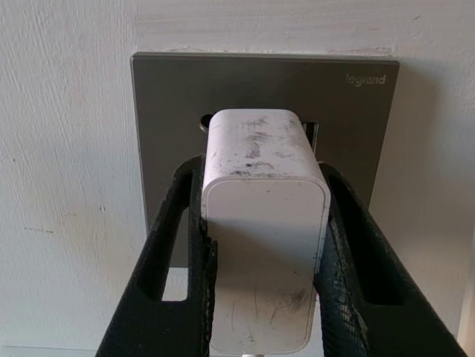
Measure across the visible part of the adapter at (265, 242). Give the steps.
Actual size ≈ 7.1 cm
Edge pixels: (265, 109), (265, 354)
Size in the image = 354 − 109 = 245 px
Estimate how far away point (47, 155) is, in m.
0.17
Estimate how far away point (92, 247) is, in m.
0.19
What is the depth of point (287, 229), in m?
0.10
